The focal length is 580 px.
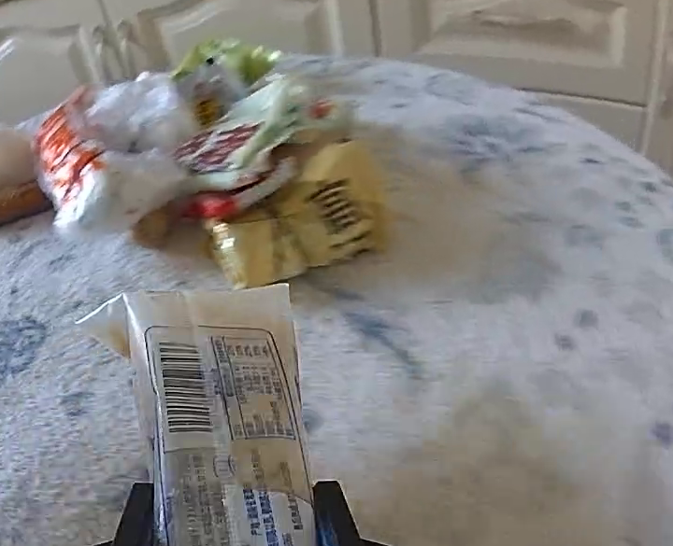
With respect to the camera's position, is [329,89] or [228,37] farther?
[228,37]

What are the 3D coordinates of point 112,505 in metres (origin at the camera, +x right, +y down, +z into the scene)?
(-0.066, 0.070, 0.154)

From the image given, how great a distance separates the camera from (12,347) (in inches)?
8.28

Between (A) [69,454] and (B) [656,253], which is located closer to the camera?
(A) [69,454]

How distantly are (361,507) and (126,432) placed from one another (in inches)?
3.20

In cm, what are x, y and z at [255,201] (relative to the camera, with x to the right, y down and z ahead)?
(-3.0, -2.7, 21.7)

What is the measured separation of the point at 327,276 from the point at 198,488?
130 millimetres

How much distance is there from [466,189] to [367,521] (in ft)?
0.560

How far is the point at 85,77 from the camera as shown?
86.1cm

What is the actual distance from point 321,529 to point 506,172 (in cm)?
22.0

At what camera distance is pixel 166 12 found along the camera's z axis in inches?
30.43

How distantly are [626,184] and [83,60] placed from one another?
847 millimetres

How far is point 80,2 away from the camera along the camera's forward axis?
2.521 feet

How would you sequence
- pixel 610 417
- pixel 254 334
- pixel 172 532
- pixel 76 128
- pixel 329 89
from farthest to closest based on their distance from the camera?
pixel 329 89
pixel 76 128
pixel 610 417
pixel 254 334
pixel 172 532

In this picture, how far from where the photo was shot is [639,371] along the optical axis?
0.594ft

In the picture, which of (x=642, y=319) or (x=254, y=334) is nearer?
(x=254, y=334)

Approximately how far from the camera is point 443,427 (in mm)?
171

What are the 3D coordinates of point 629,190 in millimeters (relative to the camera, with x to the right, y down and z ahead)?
(149, -45, 264)

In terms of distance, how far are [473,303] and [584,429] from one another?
64 mm

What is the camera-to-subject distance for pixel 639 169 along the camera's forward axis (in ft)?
0.920

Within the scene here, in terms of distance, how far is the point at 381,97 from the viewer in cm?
35.4

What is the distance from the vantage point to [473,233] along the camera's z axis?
24.2 centimetres

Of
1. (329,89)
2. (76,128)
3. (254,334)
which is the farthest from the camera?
(329,89)
